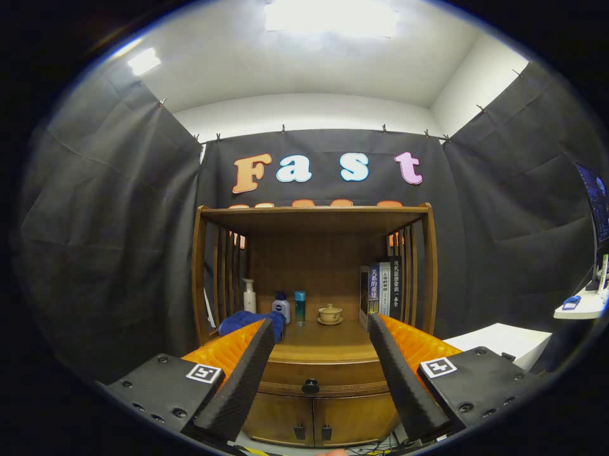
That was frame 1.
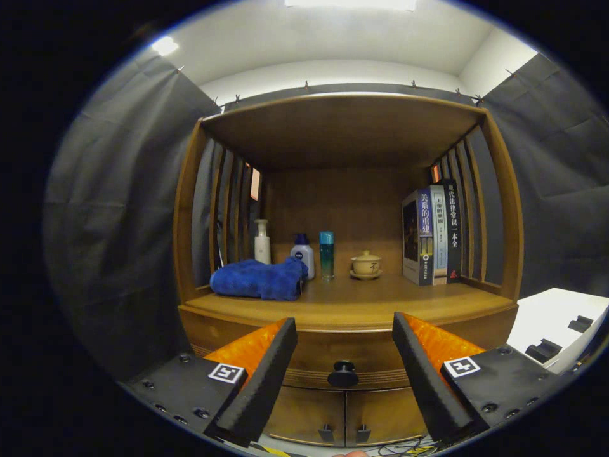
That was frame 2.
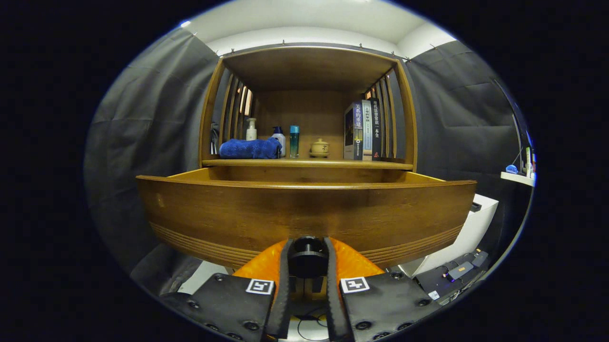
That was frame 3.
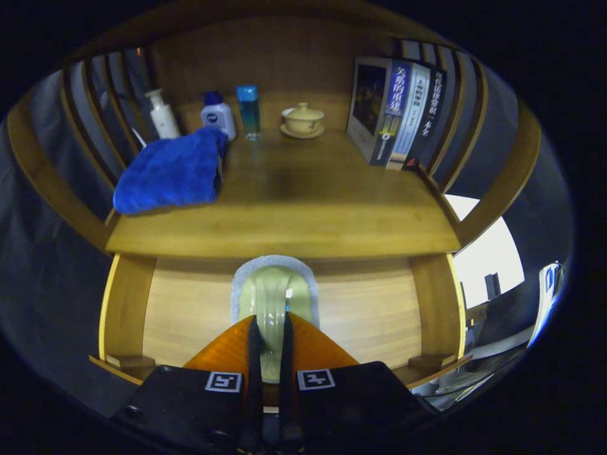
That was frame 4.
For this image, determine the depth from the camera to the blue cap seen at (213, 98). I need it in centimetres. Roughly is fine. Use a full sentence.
Relative to the camera, the blue cap seen at (213, 98) sits at a depth of 31cm.
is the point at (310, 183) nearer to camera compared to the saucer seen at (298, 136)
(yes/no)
Yes
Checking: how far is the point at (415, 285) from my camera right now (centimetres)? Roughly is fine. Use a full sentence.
From the look of it, the point at (415, 285) is 32cm from the camera.
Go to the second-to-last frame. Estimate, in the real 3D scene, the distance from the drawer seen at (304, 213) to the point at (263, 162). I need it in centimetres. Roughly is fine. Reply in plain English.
Straight-line distance, the drawer seen at (304, 213) to the point at (263, 162): 23cm.
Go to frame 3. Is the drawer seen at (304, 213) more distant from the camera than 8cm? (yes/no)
Yes
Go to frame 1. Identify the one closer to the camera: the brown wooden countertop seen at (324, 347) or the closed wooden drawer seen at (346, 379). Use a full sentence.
Of the brown wooden countertop seen at (324, 347) and the closed wooden drawer seen at (346, 379), the one in front from the camera's view is the closed wooden drawer.
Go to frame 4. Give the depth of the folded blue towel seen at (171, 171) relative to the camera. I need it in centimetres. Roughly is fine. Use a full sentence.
The estimated depth of the folded blue towel seen at (171, 171) from the camera is 24cm.
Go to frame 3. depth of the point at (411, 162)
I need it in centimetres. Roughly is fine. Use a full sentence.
The z-distance from the camera to the point at (411, 162) is 33cm.
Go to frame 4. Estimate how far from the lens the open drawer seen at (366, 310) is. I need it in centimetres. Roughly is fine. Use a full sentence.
The open drawer seen at (366, 310) lies at roughly 29cm from the camera.
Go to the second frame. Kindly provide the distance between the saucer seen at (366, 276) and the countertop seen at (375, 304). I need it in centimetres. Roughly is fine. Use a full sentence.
Going straight from the saucer seen at (366, 276) to the countertop seen at (375, 304) covers 21cm.
